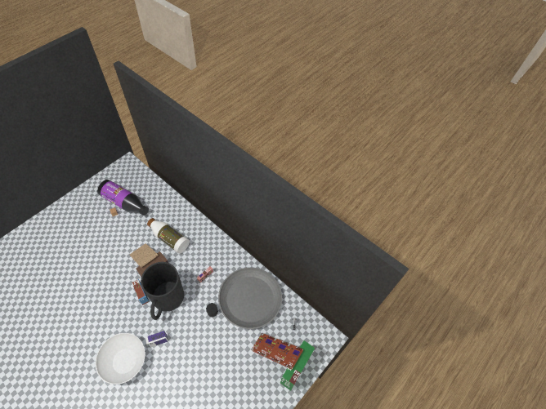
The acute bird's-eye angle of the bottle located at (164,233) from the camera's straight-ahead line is 58°.
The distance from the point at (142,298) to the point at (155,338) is 5 inches.
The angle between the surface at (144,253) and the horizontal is 33°.
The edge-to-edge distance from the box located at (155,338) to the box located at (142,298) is 4 inches.
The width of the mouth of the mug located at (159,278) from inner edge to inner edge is 4 inches.
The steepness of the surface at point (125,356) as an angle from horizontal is 0°.
